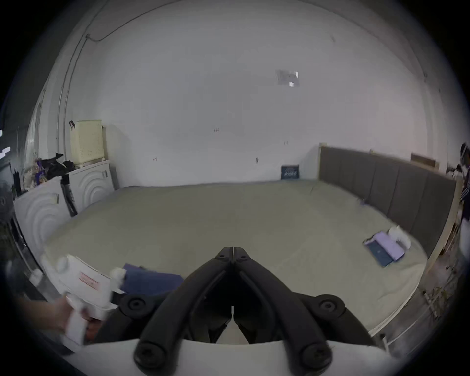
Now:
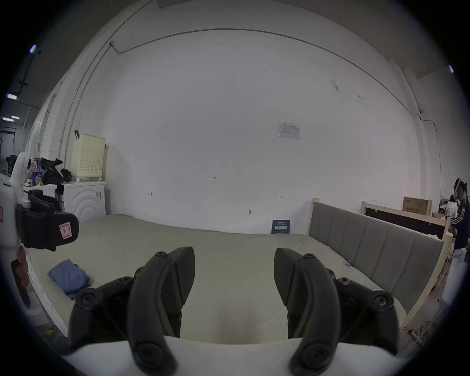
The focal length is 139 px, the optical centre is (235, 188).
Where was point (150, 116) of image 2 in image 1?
[143, 85]
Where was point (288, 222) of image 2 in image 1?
[297, 167]
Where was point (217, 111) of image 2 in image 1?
[211, 67]
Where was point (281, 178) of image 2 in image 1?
[285, 123]
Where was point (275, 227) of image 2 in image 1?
[284, 173]
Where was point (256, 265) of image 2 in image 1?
[269, 206]
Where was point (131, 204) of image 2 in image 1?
[137, 174]
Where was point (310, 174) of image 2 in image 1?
[314, 119]
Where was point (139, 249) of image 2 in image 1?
[149, 209]
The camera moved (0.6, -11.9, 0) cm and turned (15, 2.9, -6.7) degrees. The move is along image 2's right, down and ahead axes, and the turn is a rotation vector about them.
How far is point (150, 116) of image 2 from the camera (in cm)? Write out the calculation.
In image 1: (143, 85)
Lens distortion: too large to triangulate
Depth by eye ≈ 117.8 cm
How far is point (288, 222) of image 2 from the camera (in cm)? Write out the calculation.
In image 1: (297, 167)
Lens distortion: too large to triangulate
Depth by eye ≈ 121.9 cm
